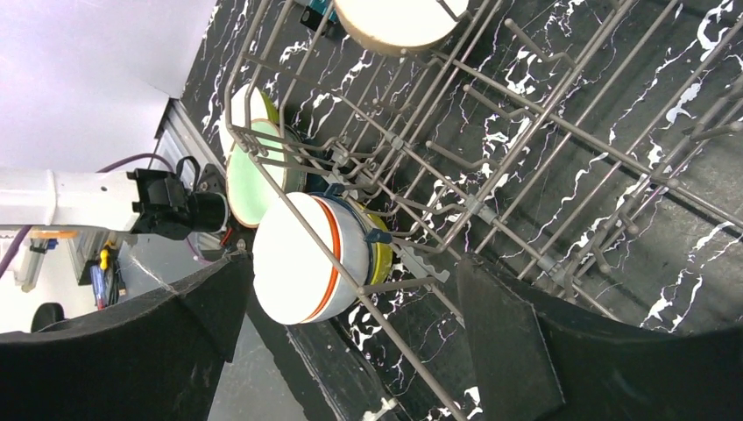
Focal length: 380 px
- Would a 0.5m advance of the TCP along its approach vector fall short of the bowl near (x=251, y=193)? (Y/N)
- N
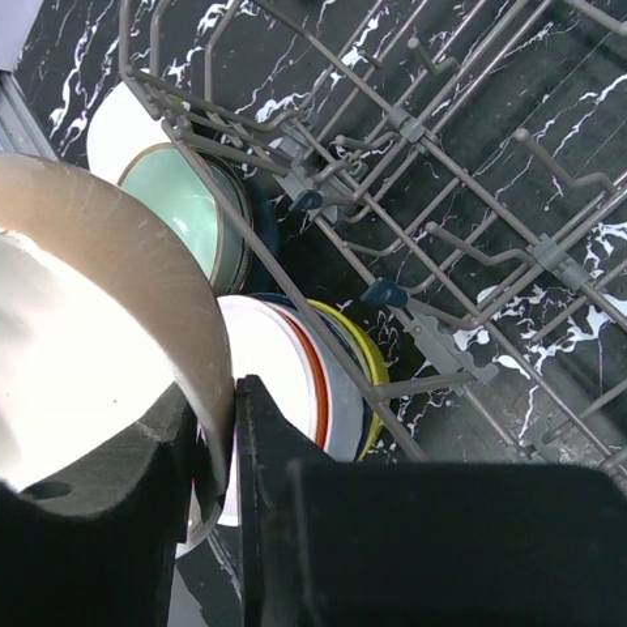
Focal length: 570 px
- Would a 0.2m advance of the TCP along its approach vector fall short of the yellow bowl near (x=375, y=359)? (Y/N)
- N
